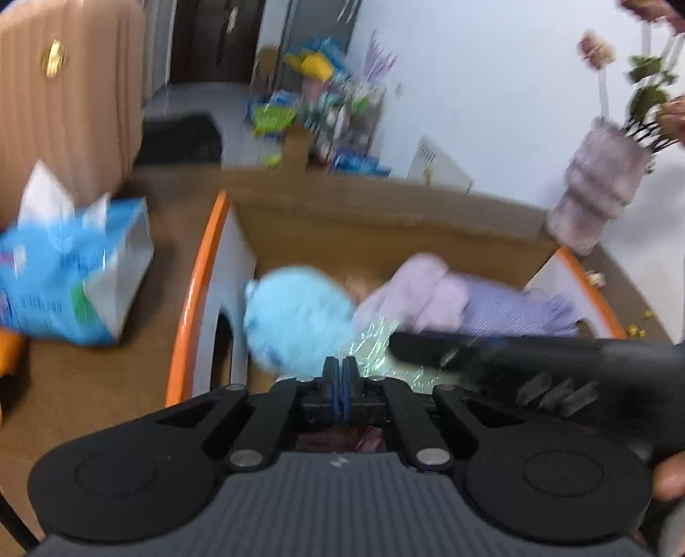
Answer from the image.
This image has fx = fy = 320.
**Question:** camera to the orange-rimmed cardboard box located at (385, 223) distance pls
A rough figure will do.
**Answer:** about 24 cm

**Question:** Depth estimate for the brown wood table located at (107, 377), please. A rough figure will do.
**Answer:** about 16 cm

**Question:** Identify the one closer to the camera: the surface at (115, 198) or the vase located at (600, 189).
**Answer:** the surface at (115, 198)

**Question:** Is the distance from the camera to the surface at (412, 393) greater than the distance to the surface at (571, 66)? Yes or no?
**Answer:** no

